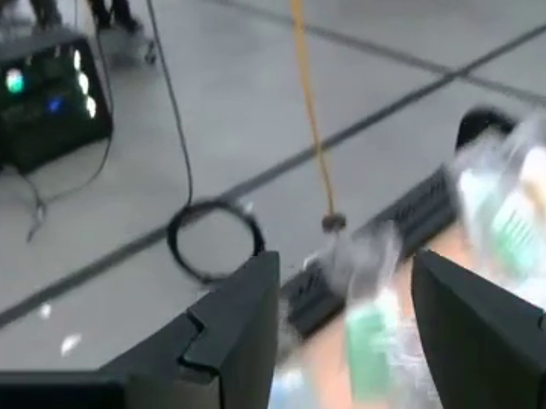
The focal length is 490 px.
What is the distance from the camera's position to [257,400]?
0.271ft

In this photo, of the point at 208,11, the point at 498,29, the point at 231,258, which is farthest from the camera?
the point at 208,11

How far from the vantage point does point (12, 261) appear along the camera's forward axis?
5.594 ft

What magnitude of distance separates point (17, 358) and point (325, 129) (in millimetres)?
1431

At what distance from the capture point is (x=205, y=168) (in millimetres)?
2022

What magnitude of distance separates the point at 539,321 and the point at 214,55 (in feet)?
10.160

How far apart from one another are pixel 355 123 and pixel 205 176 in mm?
725

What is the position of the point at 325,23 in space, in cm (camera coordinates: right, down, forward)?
(35.7, -123.0, 326.0)

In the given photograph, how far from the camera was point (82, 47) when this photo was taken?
6.870 ft

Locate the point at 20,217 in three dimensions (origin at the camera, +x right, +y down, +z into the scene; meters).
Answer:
(-0.951, 0.046, 1.902)

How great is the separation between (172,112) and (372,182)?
3.664ft

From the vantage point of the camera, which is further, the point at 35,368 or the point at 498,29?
the point at 498,29

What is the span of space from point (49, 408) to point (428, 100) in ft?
8.053

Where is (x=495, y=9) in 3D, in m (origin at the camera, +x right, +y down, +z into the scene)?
(1.510, -1.324, 3.189)

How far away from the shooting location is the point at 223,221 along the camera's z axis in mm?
1710

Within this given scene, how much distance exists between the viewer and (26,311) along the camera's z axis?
152.8cm

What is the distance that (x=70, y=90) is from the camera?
83.90 inches

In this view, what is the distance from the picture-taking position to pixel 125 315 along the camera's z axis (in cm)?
146.2

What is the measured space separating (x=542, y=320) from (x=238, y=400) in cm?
4.5

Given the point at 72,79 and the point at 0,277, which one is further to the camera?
the point at 72,79

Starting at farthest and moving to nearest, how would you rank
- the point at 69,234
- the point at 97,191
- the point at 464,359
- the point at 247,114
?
the point at 247,114 → the point at 97,191 → the point at 69,234 → the point at 464,359

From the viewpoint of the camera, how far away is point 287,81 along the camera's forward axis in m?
2.613

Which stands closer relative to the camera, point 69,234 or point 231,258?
point 231,258
